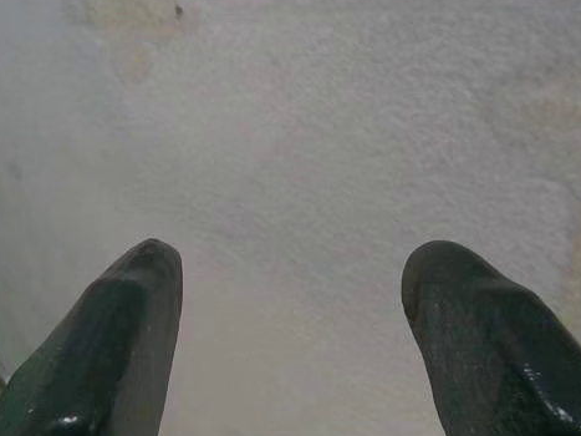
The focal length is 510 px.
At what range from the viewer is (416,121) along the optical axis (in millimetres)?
159

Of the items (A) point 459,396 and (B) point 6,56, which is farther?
(B) point 6,56

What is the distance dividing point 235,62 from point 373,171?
72mm

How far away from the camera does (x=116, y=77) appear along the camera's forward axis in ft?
0.87

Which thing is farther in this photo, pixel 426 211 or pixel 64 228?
pixel 64 228

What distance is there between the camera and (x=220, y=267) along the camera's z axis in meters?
0.27

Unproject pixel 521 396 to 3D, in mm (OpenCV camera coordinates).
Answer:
(28, 22, 62)

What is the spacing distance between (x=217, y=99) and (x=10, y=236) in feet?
1.45

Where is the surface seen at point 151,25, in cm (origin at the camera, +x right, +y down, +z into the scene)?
(-6.3, -8.7, 22.7)

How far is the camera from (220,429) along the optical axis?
35.7cm

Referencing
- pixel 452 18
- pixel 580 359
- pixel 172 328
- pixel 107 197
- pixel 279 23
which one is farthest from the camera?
pixel 107 197

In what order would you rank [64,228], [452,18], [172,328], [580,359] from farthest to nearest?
1. [64,228]
2. [452,18]
3. [172,328]
4. [580,359]

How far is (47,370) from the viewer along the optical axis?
0.192 ft

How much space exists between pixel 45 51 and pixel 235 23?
177mm

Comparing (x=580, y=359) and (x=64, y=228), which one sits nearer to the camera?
(x=580, y=359)

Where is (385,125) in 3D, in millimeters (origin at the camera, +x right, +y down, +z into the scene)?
(30, -30, 166)

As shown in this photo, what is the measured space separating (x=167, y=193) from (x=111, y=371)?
0.22 metres

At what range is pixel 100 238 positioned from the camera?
0.37m

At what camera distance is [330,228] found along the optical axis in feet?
0.66

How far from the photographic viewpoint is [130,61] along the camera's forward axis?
24.9cm

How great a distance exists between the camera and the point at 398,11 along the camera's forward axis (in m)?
0.15

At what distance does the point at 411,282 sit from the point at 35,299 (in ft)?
1.94

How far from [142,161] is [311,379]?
14.9 cm
